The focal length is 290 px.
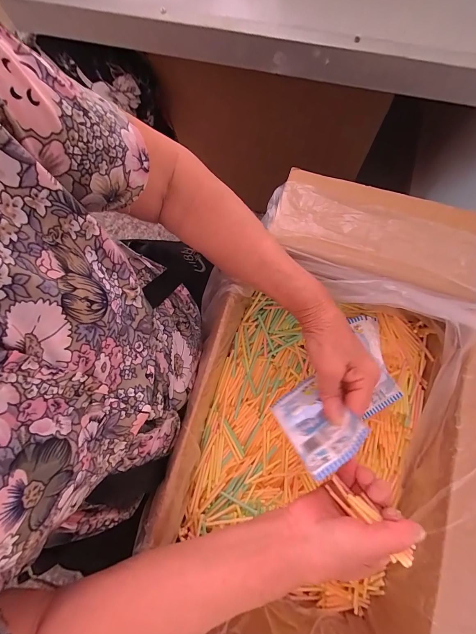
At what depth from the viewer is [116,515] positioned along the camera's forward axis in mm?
346

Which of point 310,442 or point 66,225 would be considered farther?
point 310,442

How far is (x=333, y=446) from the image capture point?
0.884 ft

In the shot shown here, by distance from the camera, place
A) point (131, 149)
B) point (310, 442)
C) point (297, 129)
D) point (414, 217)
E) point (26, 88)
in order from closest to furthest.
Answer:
point (26, 88) < point (131, 149) < point (310, 442) < point (414, 217) < point (297, 129)

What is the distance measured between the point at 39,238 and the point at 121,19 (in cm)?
48.8

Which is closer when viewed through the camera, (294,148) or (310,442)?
(310,442)

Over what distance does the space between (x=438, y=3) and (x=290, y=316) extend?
52.3cm

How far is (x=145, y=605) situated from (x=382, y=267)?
1.229ft

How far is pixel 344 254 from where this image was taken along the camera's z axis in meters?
0.327

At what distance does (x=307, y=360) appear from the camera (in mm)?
413

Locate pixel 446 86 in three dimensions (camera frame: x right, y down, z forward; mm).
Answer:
(286, -316, 392)

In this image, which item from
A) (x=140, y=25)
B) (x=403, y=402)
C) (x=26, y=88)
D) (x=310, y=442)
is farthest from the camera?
(x=140, y=25)

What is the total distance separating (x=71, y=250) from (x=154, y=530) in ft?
0.927

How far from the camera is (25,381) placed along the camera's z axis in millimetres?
184

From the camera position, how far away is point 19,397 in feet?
0.605

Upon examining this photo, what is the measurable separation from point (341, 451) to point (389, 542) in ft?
0.271

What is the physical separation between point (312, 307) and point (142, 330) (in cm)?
16.3

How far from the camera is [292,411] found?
318mm

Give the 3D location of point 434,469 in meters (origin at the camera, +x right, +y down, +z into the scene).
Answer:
(0.210, 0.163, 0.302)

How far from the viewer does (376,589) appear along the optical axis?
0.346 metres

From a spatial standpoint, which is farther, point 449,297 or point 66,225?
point 449,297

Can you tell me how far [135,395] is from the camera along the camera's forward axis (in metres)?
0.253

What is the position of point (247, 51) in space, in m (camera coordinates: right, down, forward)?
(0.014, -0.391, 0.432)
